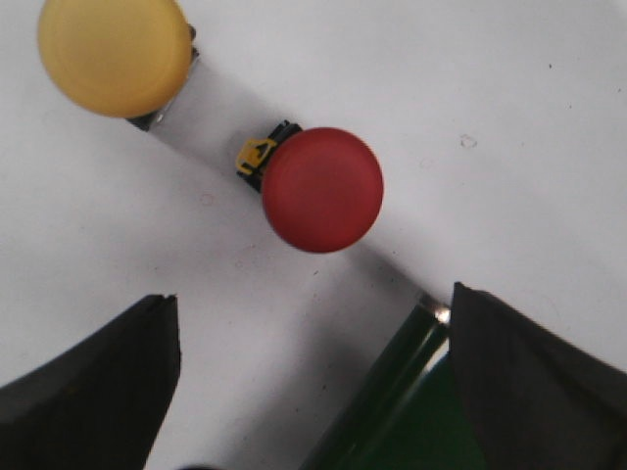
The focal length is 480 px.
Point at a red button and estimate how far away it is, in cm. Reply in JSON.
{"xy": [323, 178], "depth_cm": 14.5}
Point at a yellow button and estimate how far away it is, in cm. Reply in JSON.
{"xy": [116, 54], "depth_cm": 12.7}
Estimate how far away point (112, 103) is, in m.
0.129
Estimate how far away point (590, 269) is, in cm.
26.2
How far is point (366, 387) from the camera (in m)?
0.177
